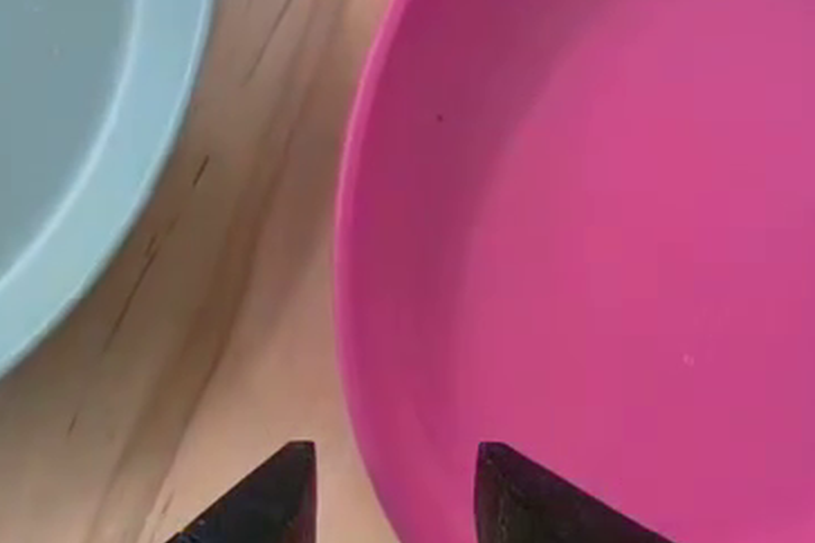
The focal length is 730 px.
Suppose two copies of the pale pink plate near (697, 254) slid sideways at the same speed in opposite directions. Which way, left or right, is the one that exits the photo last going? Left
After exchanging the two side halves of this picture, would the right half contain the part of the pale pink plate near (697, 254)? No
